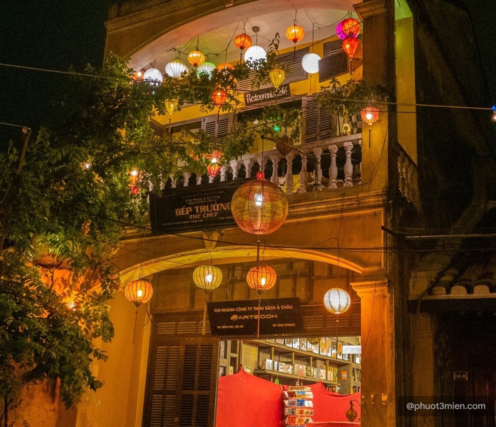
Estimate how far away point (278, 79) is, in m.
8.844
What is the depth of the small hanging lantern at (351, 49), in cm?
902.3
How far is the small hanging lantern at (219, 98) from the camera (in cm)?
863.3
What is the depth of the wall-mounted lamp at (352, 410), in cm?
828.9
